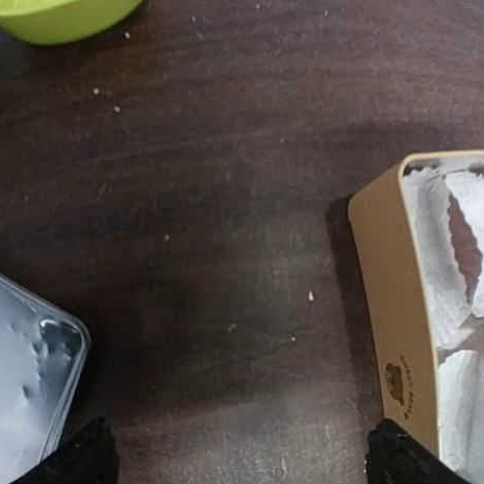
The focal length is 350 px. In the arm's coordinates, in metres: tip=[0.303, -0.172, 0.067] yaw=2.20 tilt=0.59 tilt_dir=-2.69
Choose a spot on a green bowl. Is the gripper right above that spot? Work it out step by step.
Green bowl: at (36, 21)
Where the gripper would land: (227, 396)
Offset right in the picture ≈ -0.096 m
Offset up in the picture ≈ 0.166 m
Picture right, in the arm's axes = (cos(yaw), sin(yaw)) = (cos(2.20), sin(2.20)) = (-0.589, 0.808)
Picture up, in the arm's axes = (-sin(yaw), cos(yaw)) = (-0.808, -0.589)
Move = offset right * picture right + offset up * picture up = -0.096 * (-0.589, 0.808) + 0.166 * (-0.808, -0.589) = (-0.078, -0.175) m
Target = tip + move = (0.303, -0.172) + (-0.078, -0.175) = (0.225, -0.347) m
Length of the move = sqrt((-0.078)^2 + (-0.175)^2) = 0.192 m
Lined up (within 0.02 m)? 0.192 >= 0.02, so no
